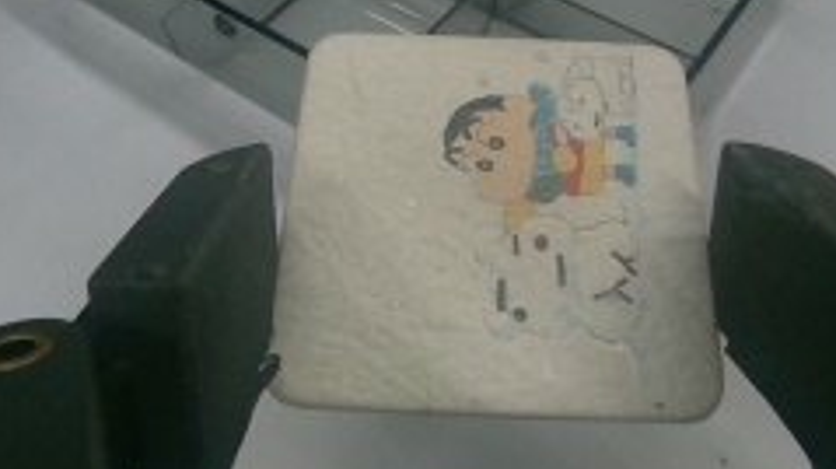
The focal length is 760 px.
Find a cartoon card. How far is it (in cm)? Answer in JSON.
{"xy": [494, 278], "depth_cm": 9.0}
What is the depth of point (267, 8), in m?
0.220
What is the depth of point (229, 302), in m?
0.076
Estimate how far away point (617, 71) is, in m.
0.102
